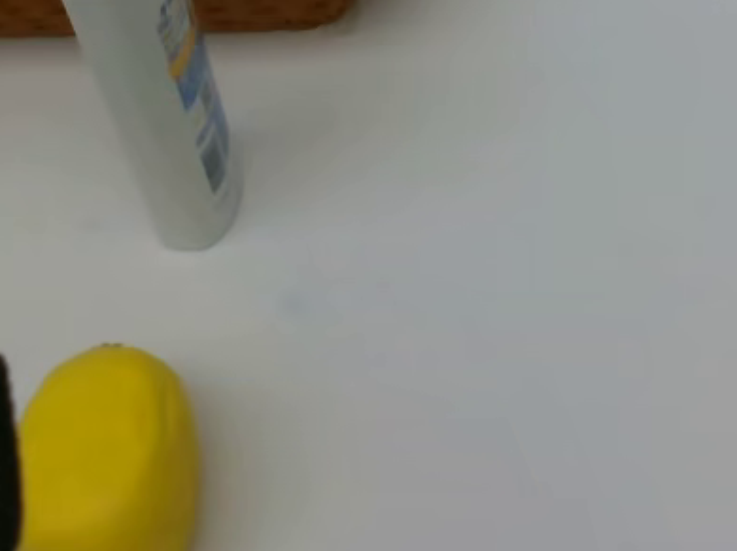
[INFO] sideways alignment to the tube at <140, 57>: Left 3.3 in.
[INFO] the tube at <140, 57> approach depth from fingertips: 10.5 in.
